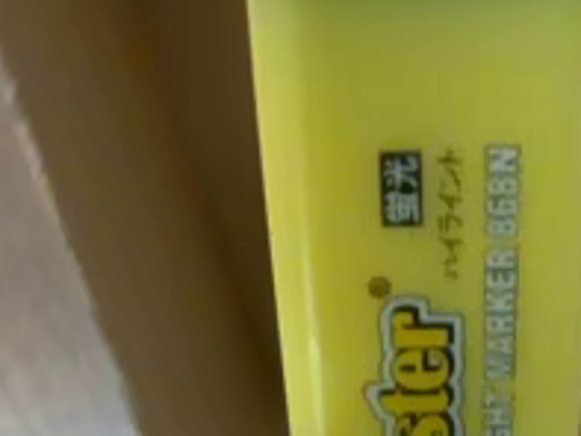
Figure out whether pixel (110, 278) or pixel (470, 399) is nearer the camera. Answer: Pixel (470, 399)
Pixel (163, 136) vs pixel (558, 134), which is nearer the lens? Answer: Pixel (558, 134)
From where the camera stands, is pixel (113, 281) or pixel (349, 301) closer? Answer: Pixel (349, 301)
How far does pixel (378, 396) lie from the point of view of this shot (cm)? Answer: 7 cm
